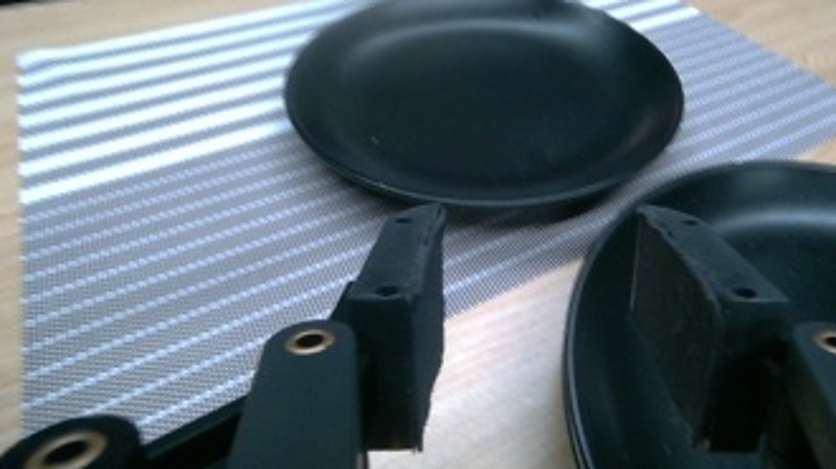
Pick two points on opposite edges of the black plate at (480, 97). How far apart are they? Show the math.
Physical size ≈ 20.5 cm
Opposite edges: (285, 98), (680, 98)
Size in the image = 680 - 285 = 395 px
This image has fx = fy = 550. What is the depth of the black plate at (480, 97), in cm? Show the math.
Distance = focal length · physical size / size in the image = 550 · 20.5 / 395 = 28.5 cm
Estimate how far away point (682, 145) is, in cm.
30.3
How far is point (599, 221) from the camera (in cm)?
26.1
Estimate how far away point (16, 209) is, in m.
0.25
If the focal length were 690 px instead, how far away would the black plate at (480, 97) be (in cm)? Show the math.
Distance = focal length · physical size / size in the image = 690 · 20.5 / 395 = 35.8 cm
